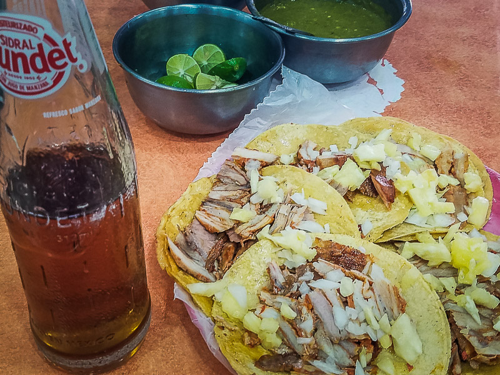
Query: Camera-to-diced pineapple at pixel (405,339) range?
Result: ~35.5 centimeters
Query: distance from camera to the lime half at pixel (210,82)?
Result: ~48.0 centimeters
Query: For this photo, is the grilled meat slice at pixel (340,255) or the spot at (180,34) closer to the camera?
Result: The grilled meat slice at pixel (340,255)
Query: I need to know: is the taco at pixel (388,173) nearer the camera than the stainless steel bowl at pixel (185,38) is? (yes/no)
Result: Yes
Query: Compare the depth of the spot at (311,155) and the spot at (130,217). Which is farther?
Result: The spot at (311,155)
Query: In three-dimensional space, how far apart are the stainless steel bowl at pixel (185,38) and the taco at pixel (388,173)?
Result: ~18.6 centimeters
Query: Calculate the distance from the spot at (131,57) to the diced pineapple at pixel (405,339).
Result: ~26.8 centimeters
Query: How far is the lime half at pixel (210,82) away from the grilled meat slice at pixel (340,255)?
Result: ~16.1 centimeters
